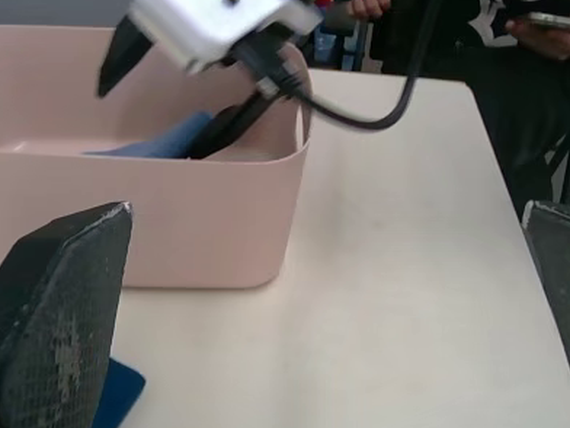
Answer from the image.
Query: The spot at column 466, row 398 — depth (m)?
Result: The range from the camera to the spot at column 466, row 398 is 0.295 m.
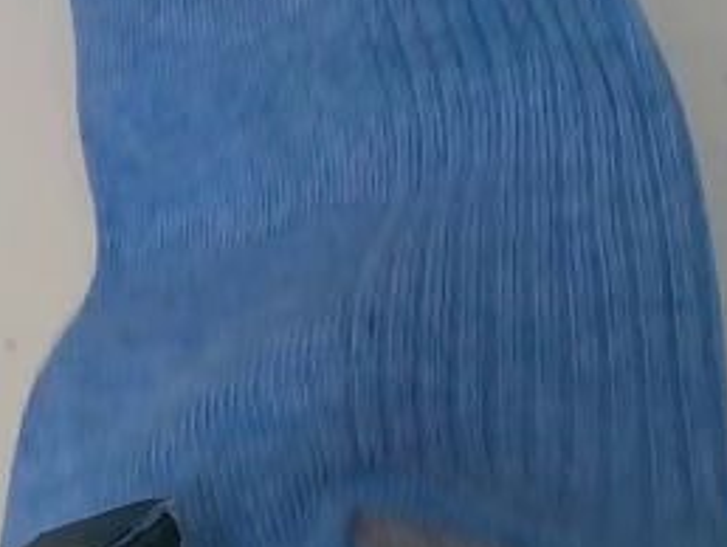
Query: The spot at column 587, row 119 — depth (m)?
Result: The range from the camera to the spot at column 587, row 119 is 0.121 m.
